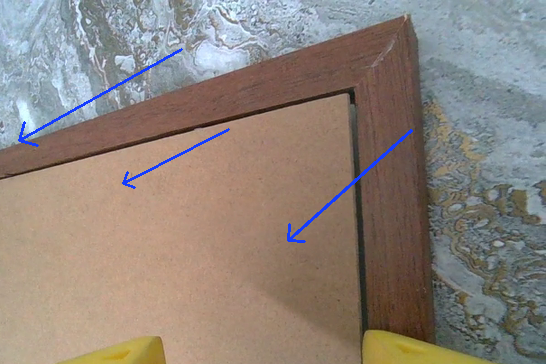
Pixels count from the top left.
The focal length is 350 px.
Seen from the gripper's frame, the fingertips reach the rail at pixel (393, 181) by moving 4 cm to the right, 4 cm up and 2 cm forward.
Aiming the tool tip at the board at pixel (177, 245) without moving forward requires 3 cm to the left and 0 cm up.
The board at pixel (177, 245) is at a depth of 14 cm.
